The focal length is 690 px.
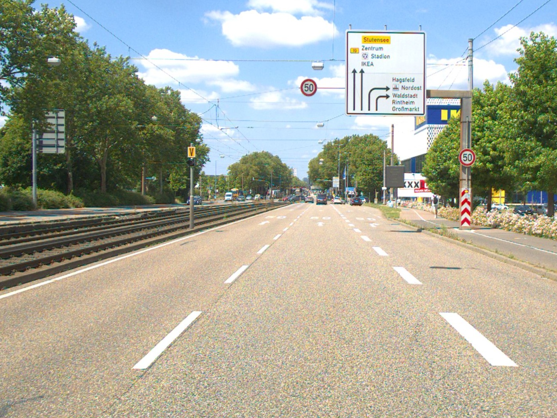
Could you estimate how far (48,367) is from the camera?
21.2 feet

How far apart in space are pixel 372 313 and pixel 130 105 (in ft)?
209

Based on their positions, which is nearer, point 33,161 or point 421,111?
point 421,111

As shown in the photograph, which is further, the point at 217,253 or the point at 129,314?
the point at 217,253

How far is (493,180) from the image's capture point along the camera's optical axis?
37891 mm

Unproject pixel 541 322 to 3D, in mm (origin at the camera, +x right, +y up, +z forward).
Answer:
(3361, -1390, 8568)

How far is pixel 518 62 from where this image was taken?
89.1 feet

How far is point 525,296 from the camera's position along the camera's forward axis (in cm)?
1098

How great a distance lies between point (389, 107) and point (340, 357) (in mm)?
23620

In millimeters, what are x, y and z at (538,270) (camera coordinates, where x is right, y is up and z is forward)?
(5664, -1269, 14582)

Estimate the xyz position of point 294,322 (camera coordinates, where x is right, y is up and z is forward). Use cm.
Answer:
(20, -135, 867)

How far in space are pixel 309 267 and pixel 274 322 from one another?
636cm

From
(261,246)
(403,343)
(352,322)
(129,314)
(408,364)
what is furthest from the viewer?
(261,246)

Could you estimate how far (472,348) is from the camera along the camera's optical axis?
7.13m

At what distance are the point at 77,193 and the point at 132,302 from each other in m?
63.8

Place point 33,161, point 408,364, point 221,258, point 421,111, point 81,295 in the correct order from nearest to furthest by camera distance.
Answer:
1. point 408,364
2. point 81,295
3. point 221,258
4. point 421,111
5. point 33,161

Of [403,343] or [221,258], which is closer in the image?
[403,343]

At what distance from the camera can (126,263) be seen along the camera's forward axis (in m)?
15.8

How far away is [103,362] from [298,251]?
1288 centimetres

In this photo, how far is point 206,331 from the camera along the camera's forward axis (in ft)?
26.0

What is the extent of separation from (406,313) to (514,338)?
188 centimetres

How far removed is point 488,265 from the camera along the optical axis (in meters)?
16.1

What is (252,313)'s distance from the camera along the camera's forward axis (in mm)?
9319
